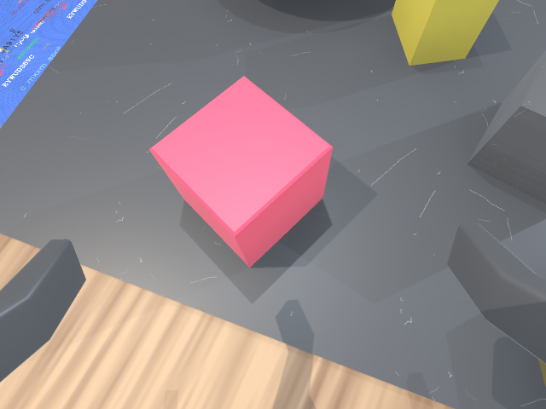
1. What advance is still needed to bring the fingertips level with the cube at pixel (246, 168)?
~59 mm
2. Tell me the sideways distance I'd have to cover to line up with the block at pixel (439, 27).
97 mm right
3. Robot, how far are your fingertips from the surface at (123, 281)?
~121 mm
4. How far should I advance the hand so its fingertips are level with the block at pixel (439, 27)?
~145 mm
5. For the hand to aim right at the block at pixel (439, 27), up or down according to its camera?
up
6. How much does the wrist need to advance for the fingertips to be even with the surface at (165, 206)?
~98 mm
